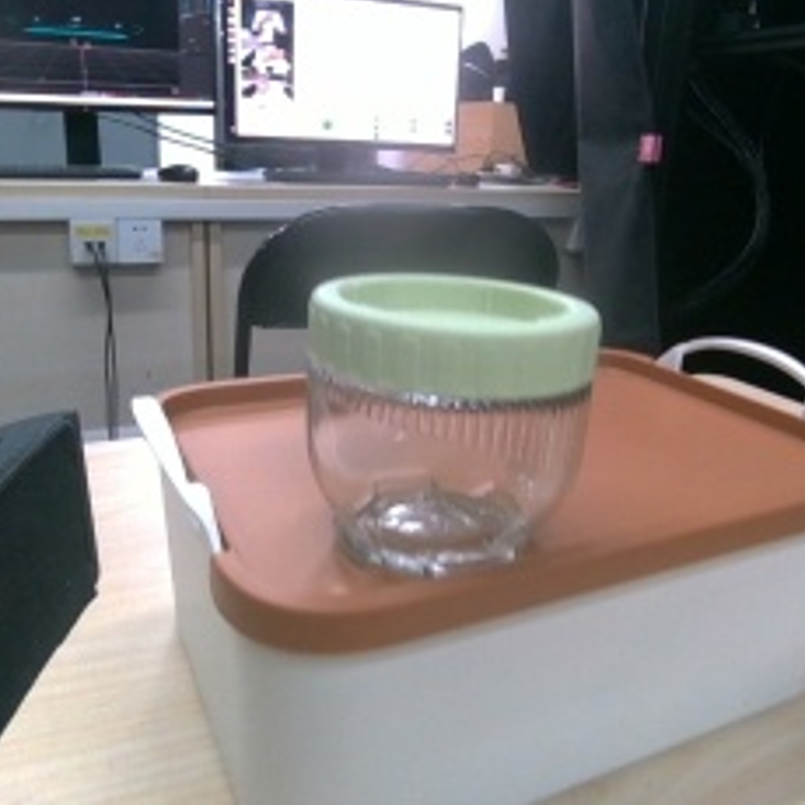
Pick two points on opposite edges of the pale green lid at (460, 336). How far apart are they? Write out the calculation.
Real size ≈ 7.3 cm
Opposite edges: (308, 323), (597, 349)
Apparent size = √((597 − 308)² + (349 − 323)²) = 290 px
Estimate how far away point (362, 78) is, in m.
1.804
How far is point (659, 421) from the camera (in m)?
0.335
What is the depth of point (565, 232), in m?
1.834
